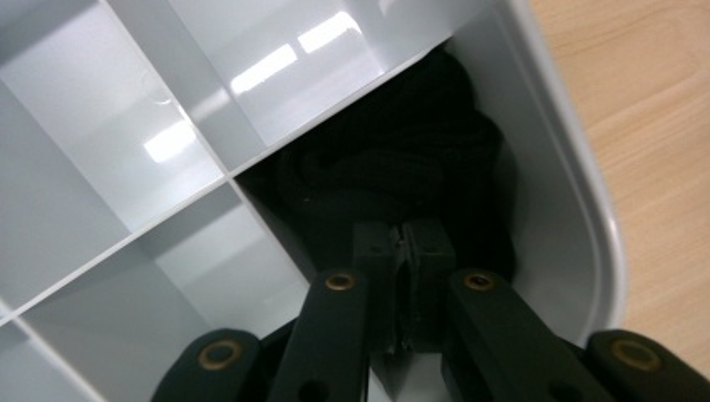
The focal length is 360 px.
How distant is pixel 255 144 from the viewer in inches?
5.26

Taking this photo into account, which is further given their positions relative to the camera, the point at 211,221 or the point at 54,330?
the point at 211,221

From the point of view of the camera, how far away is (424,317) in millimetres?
81

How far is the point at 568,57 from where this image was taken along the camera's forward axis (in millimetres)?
137

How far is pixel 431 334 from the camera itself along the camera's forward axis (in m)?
0.081

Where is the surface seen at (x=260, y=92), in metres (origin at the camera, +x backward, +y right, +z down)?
(-0.130, -0.034, -0.039)

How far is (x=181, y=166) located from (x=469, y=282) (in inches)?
4.35

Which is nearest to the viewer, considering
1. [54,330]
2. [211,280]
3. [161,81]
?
[54,330]

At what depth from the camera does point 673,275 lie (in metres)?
0.164

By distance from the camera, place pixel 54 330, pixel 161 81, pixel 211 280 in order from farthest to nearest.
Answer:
pixel 211 280, pixel 161 81, pixel 54 330

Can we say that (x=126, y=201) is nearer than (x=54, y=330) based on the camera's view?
No

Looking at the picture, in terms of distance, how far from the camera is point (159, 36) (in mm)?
123

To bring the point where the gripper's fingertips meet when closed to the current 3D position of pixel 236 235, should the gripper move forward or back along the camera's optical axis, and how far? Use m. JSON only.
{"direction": "forward", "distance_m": 0.028}

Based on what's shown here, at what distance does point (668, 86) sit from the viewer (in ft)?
0.470

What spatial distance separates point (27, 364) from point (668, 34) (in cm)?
28.1

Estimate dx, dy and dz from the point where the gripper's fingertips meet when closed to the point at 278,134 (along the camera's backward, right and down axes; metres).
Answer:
(-0.021, -0.038, -0.032)

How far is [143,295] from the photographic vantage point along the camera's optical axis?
0.131 meters

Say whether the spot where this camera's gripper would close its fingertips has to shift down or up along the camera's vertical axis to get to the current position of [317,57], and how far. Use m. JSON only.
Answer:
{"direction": "up", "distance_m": 0.059}

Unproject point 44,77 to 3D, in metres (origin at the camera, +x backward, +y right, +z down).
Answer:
(-0.122, -0.105, -0.042)

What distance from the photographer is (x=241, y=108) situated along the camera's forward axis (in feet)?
0.430

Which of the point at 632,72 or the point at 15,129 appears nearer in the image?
the point at 15,129

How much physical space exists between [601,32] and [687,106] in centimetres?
4.9

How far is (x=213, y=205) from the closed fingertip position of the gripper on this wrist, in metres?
0.068

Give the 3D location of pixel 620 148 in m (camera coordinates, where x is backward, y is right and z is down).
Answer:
(-0.148, 0.108, -0.022)

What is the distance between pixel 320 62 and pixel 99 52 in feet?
0.245

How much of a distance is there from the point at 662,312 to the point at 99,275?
23.4cm
